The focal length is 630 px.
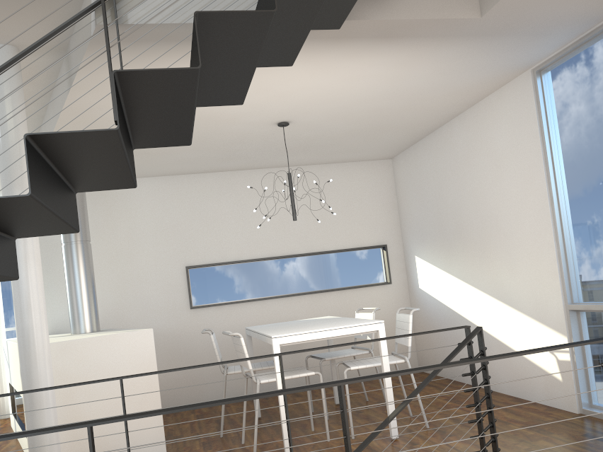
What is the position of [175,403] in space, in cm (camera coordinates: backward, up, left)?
(-580, -165, 117)

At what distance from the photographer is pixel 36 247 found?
325 cm

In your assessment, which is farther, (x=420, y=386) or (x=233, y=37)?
(x=420, y=386)

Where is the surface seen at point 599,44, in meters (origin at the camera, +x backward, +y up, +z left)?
(-3.46, 1.00, -1.65)

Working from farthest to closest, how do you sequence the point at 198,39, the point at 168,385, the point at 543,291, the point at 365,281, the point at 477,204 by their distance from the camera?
the point at 365,281 > the point at 168,385 > the point at 477,204 > the point at 543,291 > the point at 198,39

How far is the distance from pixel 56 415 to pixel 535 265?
9.96ft

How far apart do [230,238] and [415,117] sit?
7.18 feet

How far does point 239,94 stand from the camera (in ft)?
8.76

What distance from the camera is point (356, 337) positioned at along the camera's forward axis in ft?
16.6

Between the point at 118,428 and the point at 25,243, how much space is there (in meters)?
1.42

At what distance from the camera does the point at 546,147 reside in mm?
3933

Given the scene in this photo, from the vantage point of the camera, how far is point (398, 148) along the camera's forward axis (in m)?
6.01

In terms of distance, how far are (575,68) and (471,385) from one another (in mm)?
2701

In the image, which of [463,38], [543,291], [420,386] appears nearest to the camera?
[420,386]

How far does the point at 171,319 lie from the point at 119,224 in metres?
1.00

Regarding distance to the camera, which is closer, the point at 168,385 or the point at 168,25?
the point at 168,25

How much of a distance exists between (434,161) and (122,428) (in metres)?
3.34

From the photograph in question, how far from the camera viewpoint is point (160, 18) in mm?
2786

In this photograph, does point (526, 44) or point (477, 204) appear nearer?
point (526, 44)

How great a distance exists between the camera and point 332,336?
3740 mm

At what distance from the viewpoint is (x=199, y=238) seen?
6034 mm

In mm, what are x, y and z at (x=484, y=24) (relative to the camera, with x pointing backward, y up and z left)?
(-3195, 1019, -926)

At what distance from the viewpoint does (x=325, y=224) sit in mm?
6296
